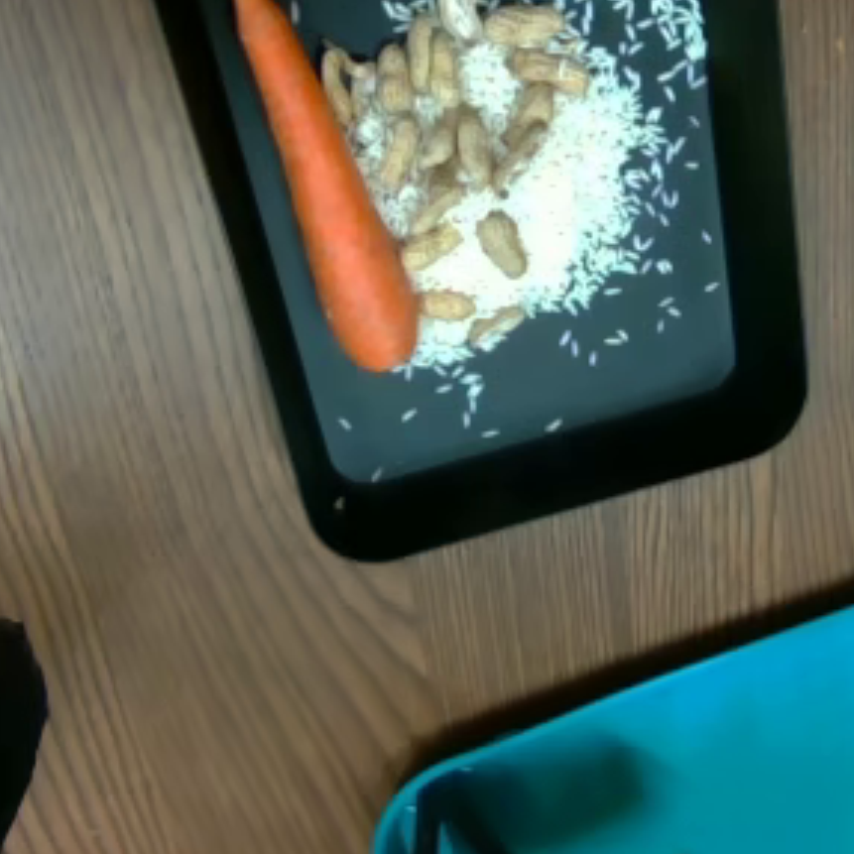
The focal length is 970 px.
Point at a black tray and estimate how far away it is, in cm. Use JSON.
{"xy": [688, 400], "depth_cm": 39.3}
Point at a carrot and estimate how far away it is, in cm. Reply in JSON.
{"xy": [364, 290], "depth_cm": 32.4}
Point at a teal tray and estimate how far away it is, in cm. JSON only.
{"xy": [760, 760], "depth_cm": 46.6}
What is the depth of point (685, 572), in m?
0.423
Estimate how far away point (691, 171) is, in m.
0.359
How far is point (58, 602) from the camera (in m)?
0.366
